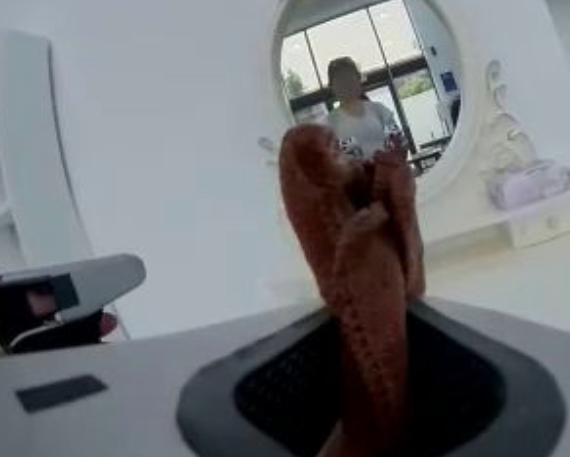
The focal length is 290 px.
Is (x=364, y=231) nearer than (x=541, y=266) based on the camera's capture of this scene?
Yes

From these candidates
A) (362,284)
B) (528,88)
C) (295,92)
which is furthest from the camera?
(295,92)

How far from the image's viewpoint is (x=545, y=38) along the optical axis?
0.403 m

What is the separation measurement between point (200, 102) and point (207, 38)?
16.9 centimetres

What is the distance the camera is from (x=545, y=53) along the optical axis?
41.4 cm

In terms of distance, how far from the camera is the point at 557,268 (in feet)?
1.221

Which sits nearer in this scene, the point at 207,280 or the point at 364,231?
the point at 364,231

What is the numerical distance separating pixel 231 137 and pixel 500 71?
2.198ft

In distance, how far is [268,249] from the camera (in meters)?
0.794

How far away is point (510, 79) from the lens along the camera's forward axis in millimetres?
458

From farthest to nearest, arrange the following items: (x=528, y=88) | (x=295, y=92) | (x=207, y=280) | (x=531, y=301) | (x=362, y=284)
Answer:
(x=207, y=280) > (x=295, y=92) > (x=528, y=88) > (x=531, y=301) > (x=362, y=284)

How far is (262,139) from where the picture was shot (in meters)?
0.705

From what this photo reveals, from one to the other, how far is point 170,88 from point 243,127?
0.253m

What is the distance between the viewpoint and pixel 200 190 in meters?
0.818

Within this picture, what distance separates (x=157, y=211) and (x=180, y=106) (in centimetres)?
31.3

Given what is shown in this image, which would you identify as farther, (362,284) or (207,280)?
(207,280)

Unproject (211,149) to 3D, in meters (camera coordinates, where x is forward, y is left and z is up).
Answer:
(0.767, 0.193, 0.194)

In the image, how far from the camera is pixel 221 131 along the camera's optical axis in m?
0.742

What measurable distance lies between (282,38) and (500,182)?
0.619 m

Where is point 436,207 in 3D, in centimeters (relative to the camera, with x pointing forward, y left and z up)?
(61.2, -33.7, 3.4)

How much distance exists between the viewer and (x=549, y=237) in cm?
43.7

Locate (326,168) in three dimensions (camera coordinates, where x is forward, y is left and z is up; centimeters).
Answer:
(10.2, -1.4, 2.0)

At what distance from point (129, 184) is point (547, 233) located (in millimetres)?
1102
